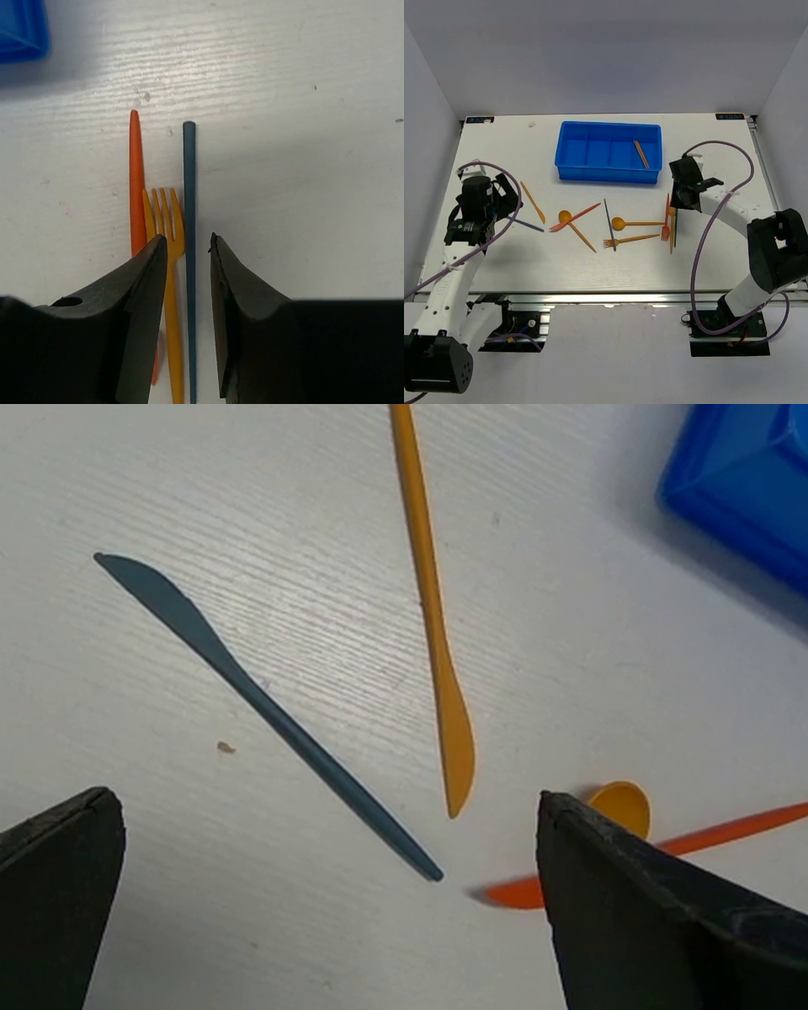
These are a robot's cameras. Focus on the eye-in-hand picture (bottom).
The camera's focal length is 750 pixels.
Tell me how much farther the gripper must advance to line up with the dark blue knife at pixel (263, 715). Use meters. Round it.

The dark blue knife at pixel (263, 715): 0.11 meters.

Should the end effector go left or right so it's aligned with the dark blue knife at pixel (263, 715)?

I'd say left.

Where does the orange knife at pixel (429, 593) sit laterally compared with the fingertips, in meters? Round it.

Just about 0.04 meters to the right.

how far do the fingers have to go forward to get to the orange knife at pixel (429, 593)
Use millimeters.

162 millimeters in the pointing direction.

